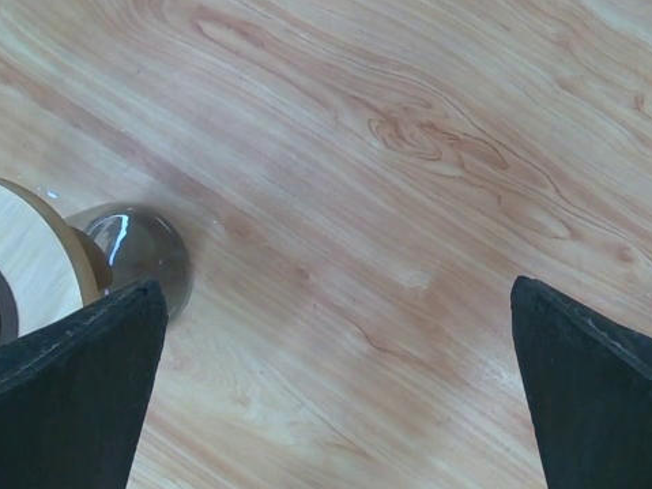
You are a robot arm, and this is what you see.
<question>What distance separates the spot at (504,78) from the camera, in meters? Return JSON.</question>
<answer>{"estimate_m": 0.322}</answer>
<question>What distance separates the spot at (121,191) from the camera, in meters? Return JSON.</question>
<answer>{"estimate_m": 0.376}</answer>
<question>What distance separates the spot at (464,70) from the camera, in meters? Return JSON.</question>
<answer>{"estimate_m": 0.326}</answer>
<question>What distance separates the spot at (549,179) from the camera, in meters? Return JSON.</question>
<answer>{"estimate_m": 0.322}</answer>
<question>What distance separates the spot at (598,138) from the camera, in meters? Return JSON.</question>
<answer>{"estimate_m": 0.314}</answer>
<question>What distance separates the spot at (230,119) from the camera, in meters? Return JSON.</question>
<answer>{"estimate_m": 0.357}</answer>
